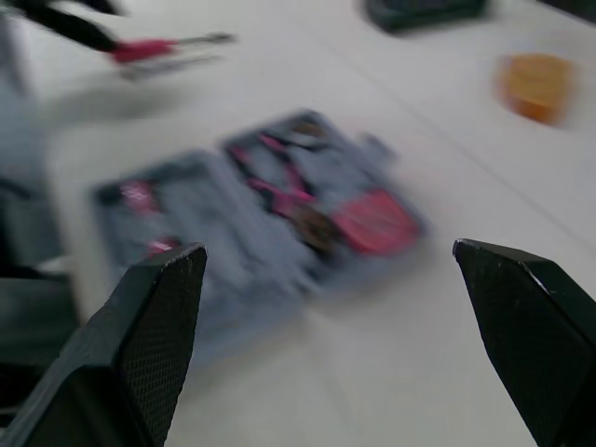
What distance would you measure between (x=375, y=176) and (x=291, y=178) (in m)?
0.080

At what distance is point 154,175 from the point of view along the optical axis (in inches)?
13.78

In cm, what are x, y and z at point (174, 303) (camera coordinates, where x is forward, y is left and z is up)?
(7.7, 2.6, -1.7)

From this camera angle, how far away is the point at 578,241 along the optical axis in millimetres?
318

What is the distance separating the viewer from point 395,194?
337 millimetres

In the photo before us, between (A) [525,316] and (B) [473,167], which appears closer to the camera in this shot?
(A) [525,316]

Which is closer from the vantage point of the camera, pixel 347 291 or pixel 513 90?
pixel 347 291

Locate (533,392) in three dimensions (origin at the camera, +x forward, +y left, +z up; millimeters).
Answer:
(69, -45, -32)

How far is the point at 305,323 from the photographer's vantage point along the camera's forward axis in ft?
0.882

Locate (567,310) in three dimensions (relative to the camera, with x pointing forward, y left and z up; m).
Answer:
(0.062, -0.046, -0.015)

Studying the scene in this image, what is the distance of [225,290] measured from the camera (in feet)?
0.901

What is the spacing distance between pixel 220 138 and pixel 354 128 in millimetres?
148

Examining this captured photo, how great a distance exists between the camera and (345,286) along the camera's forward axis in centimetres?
27.9

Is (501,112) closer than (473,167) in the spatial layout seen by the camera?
No

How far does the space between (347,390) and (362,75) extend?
15.34 inches

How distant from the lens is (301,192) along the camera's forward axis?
0.330 meters

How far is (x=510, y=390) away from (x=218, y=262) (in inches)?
9.43

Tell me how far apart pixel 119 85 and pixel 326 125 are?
276 millimetres

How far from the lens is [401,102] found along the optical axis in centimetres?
44.0

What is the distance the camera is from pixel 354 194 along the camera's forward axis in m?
0.339

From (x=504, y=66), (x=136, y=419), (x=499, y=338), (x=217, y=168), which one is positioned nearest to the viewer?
(x=136, y=419)

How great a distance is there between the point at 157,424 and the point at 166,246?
9.64 inches

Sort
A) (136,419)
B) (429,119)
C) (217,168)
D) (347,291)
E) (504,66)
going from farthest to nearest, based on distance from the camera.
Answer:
1. (504,66)
2. (429,119)
3. (217,168)
4. (347,291)
5. (136,419)
